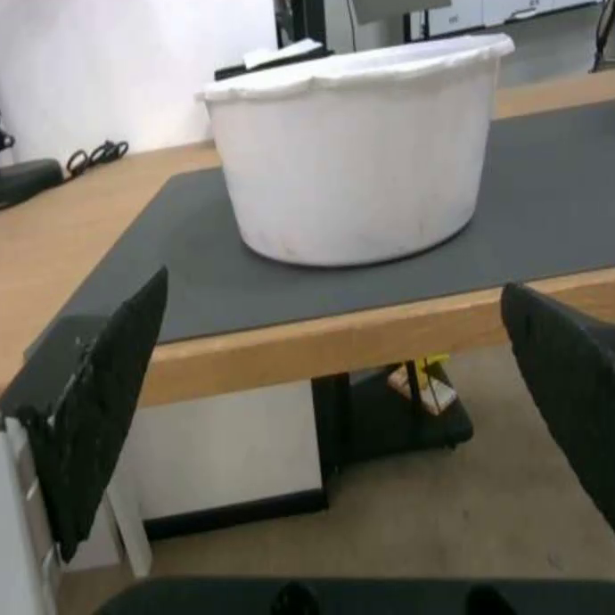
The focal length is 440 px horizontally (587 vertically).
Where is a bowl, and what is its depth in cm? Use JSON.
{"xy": [358, 147], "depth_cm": 25.8}
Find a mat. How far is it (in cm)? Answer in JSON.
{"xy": [585, 186], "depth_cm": 36.2}
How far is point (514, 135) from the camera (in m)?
0.524
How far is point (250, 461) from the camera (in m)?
1.124
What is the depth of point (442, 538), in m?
1.084
